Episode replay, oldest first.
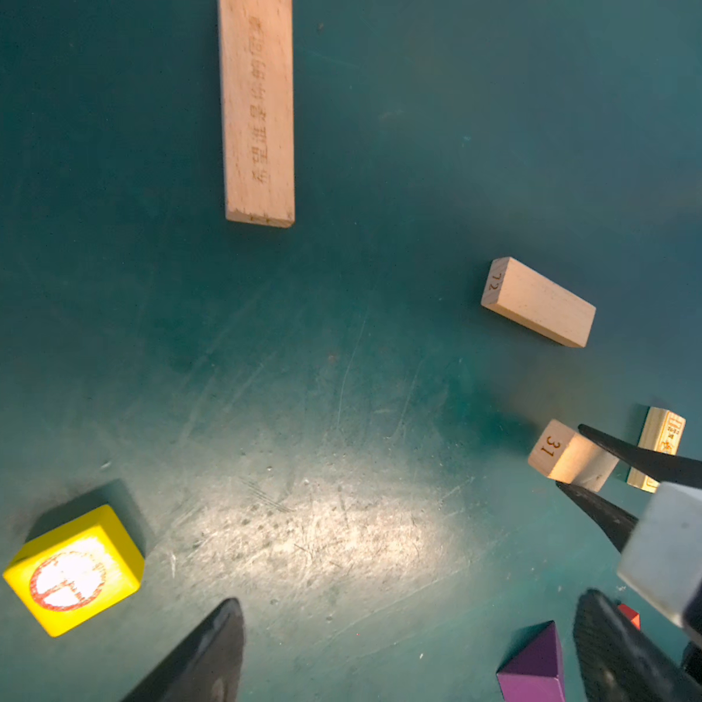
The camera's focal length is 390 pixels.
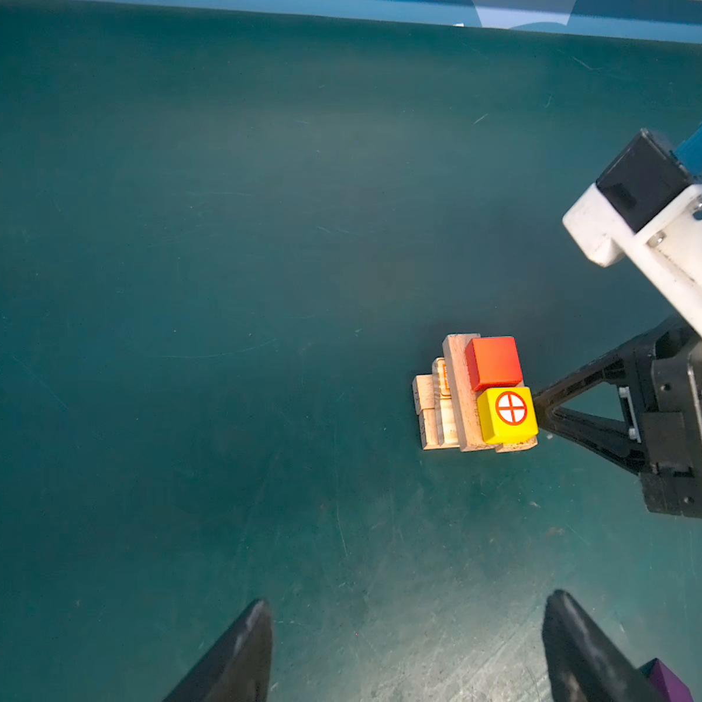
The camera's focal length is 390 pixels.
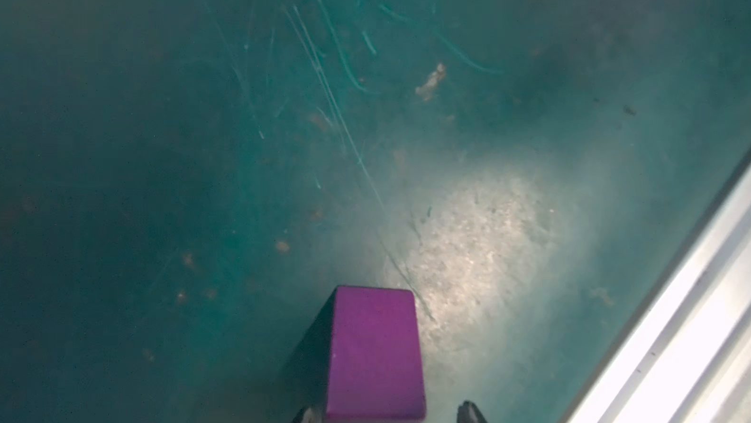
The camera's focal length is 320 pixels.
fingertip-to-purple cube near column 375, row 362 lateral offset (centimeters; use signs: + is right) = -0.2
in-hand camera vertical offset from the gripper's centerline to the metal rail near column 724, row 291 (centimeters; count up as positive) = 0.3
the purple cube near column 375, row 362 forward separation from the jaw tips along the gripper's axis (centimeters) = 0.8
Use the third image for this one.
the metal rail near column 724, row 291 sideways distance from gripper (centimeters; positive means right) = 15.3
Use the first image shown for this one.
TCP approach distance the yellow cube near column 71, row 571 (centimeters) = 3.6
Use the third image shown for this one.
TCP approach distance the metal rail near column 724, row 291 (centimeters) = 5.3
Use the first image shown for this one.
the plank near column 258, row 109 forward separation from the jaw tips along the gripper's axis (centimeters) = 11.0
